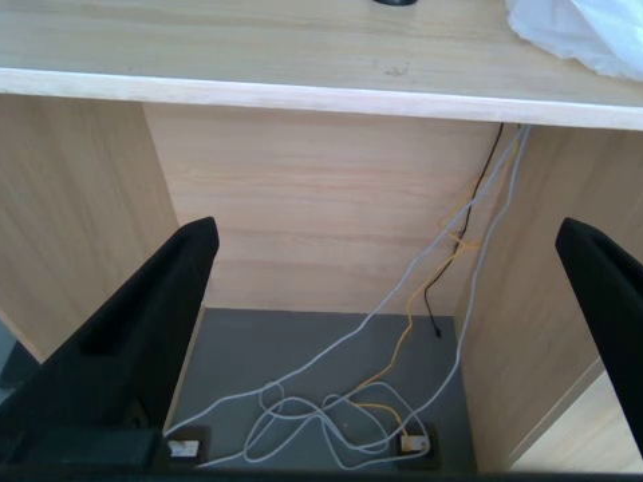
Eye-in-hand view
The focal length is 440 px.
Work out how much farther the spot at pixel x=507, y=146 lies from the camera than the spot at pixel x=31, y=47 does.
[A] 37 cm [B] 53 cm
B
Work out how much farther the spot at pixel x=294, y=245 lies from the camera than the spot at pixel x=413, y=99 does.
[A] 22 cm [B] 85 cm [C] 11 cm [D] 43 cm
B
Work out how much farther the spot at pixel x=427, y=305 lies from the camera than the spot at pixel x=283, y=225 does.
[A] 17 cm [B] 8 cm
A
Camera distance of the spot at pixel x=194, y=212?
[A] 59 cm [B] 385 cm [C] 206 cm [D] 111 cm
D
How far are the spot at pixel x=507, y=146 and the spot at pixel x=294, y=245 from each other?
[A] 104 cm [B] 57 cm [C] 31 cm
B
